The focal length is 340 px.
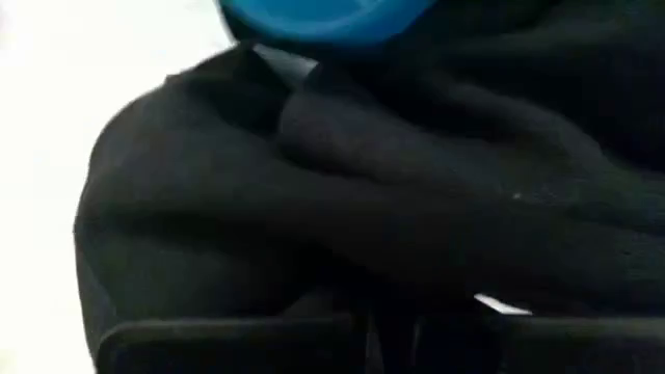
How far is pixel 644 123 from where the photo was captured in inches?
3.64

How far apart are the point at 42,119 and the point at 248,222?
6.58 inches

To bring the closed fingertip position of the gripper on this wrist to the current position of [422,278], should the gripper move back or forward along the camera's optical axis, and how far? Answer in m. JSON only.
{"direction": "back", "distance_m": 0.039}

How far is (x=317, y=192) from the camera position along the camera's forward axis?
0.075 metres

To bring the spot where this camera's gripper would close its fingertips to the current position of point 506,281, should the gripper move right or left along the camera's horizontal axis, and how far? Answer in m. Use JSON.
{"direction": "right", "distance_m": 0.024}

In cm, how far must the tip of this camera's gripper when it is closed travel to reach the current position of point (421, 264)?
3.9

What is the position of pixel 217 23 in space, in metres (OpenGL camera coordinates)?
(-0.046, 0.062, -0.125)

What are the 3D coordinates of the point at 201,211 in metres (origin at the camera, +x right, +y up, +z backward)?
(-0.032, -0.005, -0.079)

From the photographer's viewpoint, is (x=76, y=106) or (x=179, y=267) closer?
(x=179, y=267)

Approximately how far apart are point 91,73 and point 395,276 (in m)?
0.165

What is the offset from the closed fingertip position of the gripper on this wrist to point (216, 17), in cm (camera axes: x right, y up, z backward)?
(-5.6, 8.2, -1.6)

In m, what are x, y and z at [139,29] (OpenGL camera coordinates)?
(-0.082, 0.065, -0.138)

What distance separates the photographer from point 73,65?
0.154 m

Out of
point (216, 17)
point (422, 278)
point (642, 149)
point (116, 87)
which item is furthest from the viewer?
point (116, 87)

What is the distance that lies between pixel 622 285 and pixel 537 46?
68mm

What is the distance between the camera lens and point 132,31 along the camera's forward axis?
0.139 meters

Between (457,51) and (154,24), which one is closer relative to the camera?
(457,51)

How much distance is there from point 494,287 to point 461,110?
2.02 inches

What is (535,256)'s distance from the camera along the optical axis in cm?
6.9

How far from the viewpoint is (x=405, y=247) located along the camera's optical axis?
0.071m

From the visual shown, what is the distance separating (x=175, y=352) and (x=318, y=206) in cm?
4.2

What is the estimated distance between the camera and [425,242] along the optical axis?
0.070 m

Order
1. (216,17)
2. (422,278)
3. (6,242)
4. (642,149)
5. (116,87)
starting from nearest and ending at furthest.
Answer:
(422,278), (642,149), (216,17), (116,87), (6,242)

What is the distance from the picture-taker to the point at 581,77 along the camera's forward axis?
3.81 inches

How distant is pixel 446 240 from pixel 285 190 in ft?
0.119

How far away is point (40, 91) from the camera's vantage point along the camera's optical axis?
0.543 ft

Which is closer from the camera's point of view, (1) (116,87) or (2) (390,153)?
(2) (390,153)
